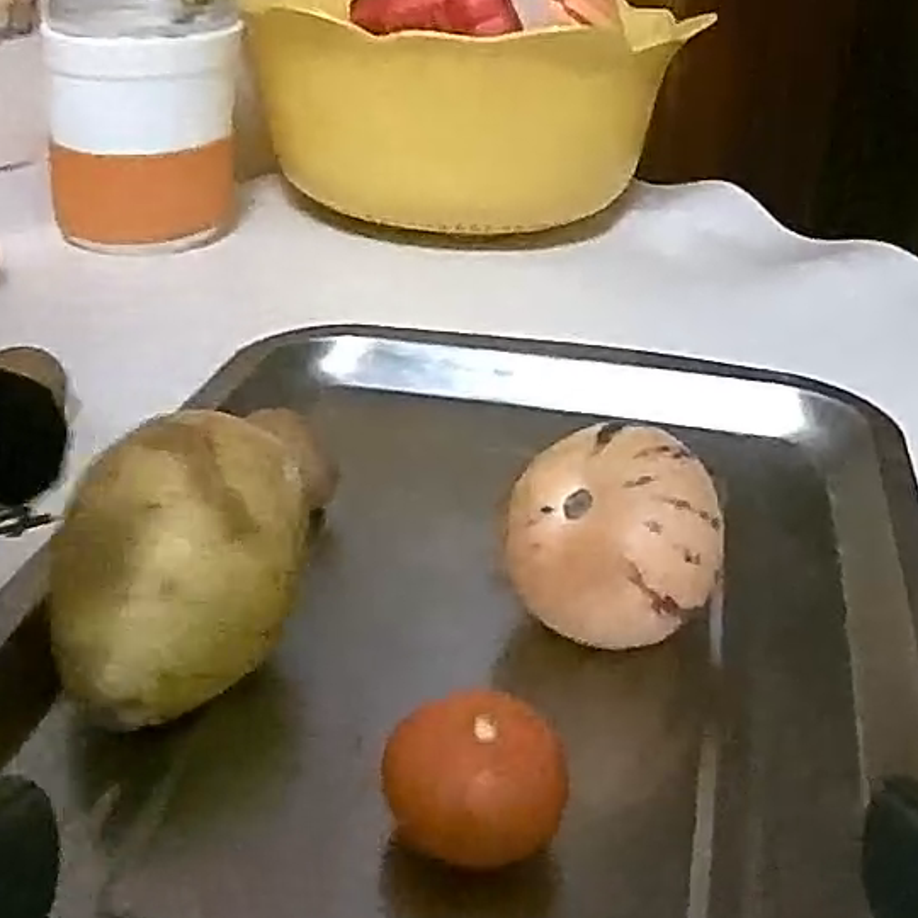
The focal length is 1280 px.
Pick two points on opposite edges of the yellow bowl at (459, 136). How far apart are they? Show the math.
Real size ≈ 16.9 cm
Opposite edges: (264, 112), (653, 107)
Apparent size = √((653 − 264)² + (112 − 107)²) = 389 px
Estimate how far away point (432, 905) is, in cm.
21.5
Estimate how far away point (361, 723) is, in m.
0.261
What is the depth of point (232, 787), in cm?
24.0
